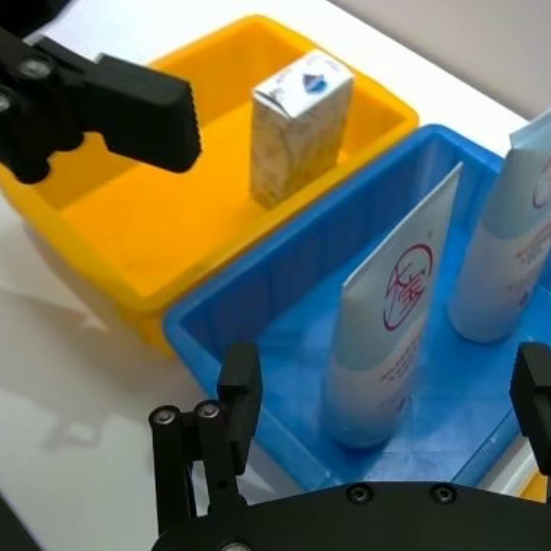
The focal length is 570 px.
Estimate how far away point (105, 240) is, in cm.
43.4
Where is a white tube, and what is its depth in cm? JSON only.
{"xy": [516, 230], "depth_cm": 28.6}
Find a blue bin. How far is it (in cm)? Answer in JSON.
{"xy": [275, 298], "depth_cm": 37.9}
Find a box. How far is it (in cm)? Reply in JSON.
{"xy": [300, 103], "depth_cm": 36.1}
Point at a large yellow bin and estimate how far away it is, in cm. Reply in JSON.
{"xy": [146, 230], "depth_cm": 44.0}
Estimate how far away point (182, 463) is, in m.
0.147
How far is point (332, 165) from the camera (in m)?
0.439
